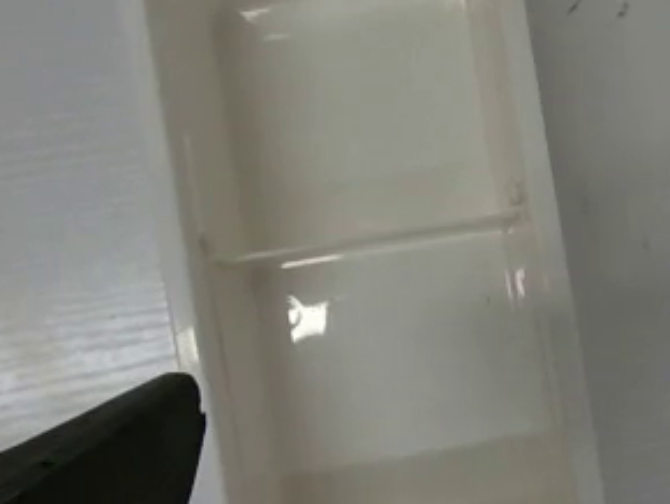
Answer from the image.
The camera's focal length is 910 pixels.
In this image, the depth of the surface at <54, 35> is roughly 0.301 m.
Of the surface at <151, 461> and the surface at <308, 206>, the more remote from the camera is the surface at <308, 206>.
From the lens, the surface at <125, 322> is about 0.295 m away.
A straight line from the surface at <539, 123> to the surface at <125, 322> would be 0.146 m long.
